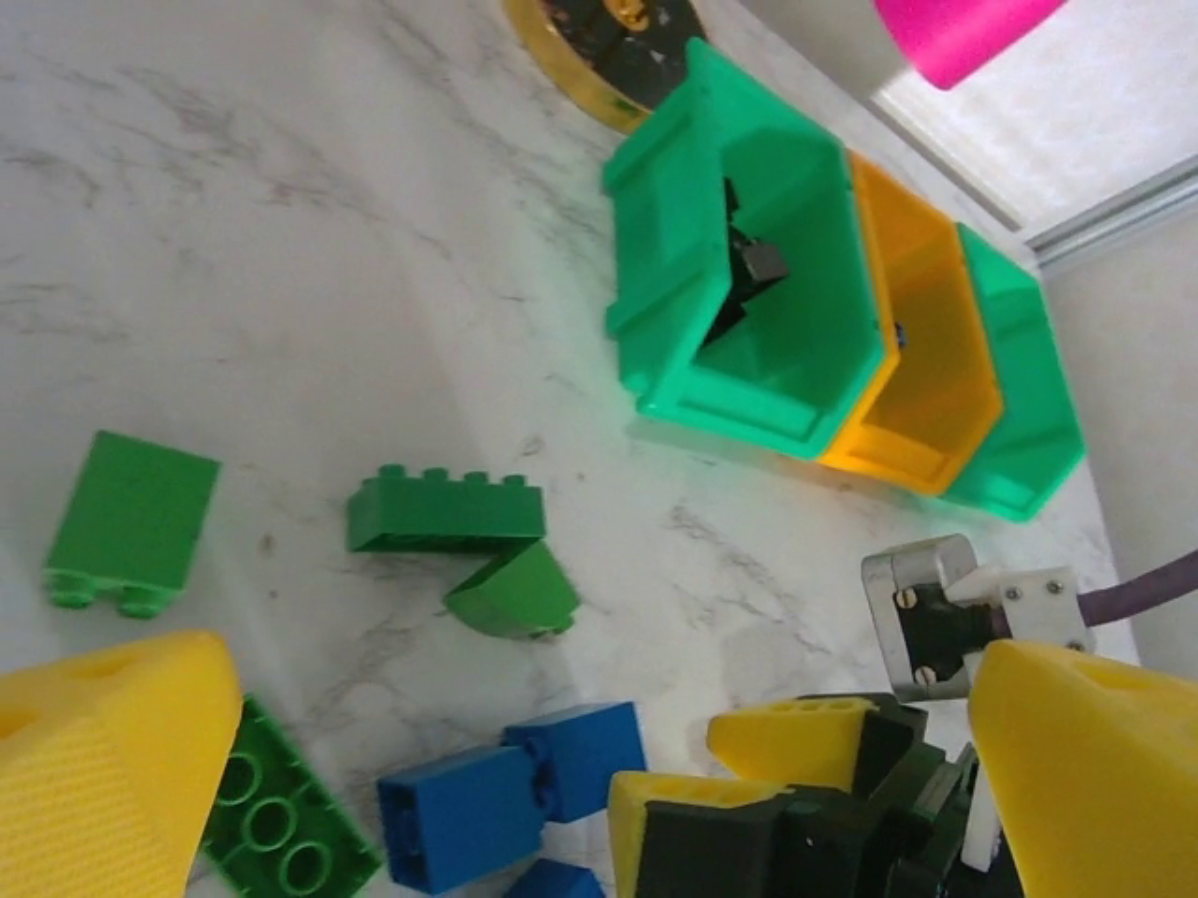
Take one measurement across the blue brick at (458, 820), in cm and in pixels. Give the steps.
Physical size ≈ 4.7 cm
Edge pixels: (385, 842), (534, 798)
Apparent size = sqrt((534 - 385)^2 + (842 - 798)^2) = 155 px
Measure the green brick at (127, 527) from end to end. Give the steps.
Physical size ≈ 4.1 cm
Edge pixels: (109, 594), (152, 443)
Apparent size = sqrt((152 - 109)^2 + (594 - 443)^2) = 157 px
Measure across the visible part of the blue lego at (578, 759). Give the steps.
Physical size ≈ 3.4 cm
Edge pixels: (565, 712), (594, 812)
Apparent size = sqrt((594 - 565)^2 + (812 - 712)^2) = 104 px
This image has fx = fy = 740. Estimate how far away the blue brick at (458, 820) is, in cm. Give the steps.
Distance = focal length * physical size / apparent size = 740 * 4.7 / 155 = 22.4 cm
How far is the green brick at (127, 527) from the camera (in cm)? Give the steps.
Distance = focal length * physical size / apparent size = 740 * 4.1 / 157 = 19.3 cm
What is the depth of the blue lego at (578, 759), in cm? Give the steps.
Distance = focal length * physical size / apparent size = 740 * 3.4 / 104 = 24.2 cm
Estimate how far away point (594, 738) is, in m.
0.253
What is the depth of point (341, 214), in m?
0.294
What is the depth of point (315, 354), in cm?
26.9
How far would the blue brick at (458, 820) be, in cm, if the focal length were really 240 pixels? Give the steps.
Distance = focal length * physical size / apparent size = 240 * 4.7 / 155 = 7.3 cm
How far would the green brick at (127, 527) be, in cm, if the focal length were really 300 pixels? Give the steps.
Distance = focal length * physical size / apparent size = 300 * 4.1 / 157 = 7.8 cm
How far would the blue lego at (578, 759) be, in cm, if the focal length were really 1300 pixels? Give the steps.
Distance = focal length * physical size / apparent size = 1300 * 3.4 / 104 = 42.5 cm
